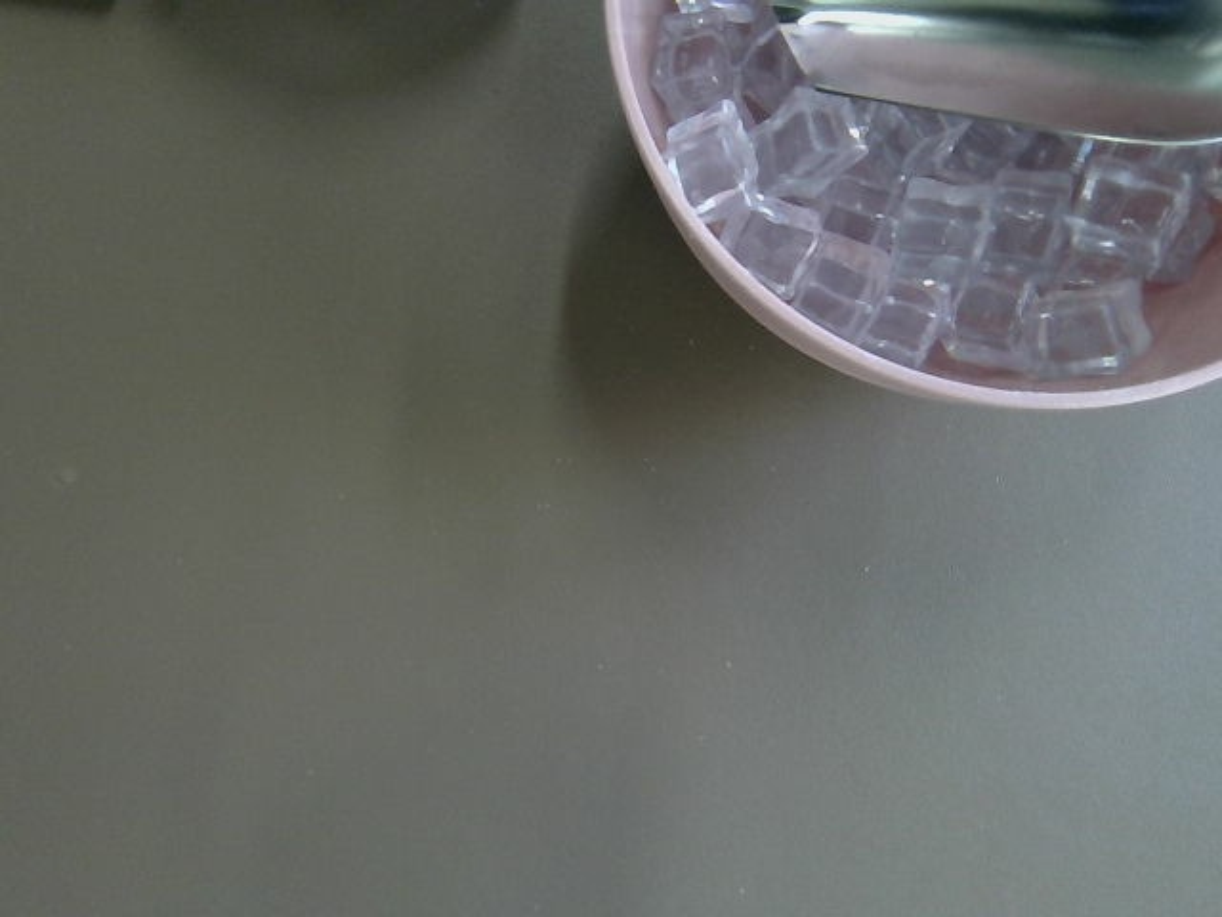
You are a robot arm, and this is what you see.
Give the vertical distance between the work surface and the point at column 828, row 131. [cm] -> 5.0 cm
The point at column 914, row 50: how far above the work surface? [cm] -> 7.5 cm
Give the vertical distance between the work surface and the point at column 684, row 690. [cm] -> 0.0 cm
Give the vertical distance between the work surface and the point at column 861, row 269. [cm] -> 4.1 cm
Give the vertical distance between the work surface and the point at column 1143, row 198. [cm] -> 5.7 cm
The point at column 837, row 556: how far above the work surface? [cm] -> 0.0 cm
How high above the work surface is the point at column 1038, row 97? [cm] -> 7.7 cm
